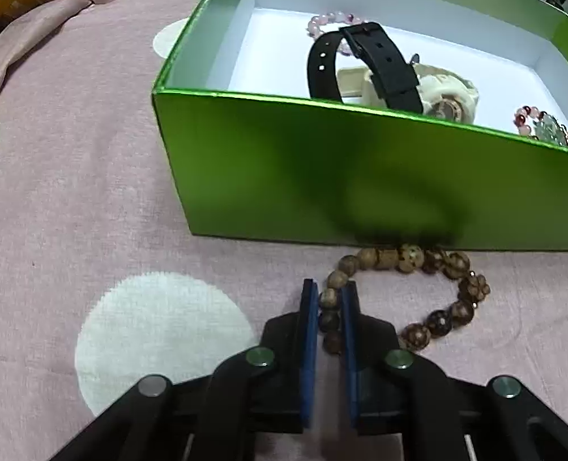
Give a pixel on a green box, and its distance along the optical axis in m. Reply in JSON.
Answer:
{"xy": [384, 178], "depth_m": 0.102}

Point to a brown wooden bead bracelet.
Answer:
(418,291)

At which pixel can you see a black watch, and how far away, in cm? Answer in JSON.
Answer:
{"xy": [373, 65], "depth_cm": 11.5}

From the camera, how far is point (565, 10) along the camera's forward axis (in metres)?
1.580

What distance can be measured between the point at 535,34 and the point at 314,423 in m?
0.340

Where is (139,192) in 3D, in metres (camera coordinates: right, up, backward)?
(-0.066, 0.016, -0.149)

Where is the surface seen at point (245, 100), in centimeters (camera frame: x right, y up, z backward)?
(-1.0, 3.1, -7.8)

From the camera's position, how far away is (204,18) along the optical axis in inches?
4.16

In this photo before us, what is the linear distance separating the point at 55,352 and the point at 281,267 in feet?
0.332

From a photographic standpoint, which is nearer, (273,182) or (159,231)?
(273,182)

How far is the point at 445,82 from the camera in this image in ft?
0.465

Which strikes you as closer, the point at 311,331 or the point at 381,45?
the point at 311,331

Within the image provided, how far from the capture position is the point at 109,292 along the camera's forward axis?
12.6cm

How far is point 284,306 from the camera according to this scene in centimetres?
13.0

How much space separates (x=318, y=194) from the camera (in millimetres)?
111

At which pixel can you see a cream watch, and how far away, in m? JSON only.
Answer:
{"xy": [447, 93], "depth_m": 0.141}

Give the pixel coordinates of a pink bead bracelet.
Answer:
(328,21)

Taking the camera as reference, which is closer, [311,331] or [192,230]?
[311,331]

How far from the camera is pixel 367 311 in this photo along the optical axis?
5.13 inches

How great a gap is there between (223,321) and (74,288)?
0.215 ft

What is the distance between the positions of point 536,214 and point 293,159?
0.103m

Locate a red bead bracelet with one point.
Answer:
[546, 124]

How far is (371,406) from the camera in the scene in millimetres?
69
